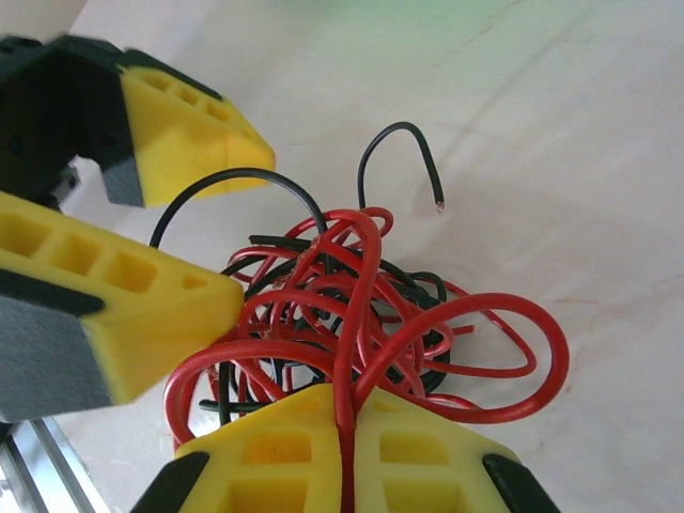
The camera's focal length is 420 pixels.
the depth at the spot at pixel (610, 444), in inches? 5.8 inches
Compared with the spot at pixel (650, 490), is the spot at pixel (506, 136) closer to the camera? No
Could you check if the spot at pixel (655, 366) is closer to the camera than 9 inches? Yes
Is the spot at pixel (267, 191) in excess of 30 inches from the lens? No
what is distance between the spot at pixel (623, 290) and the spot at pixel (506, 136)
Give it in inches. 3.5 inches
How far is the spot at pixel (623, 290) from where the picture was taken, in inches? 6.3 inches
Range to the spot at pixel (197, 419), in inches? 9.4 inches
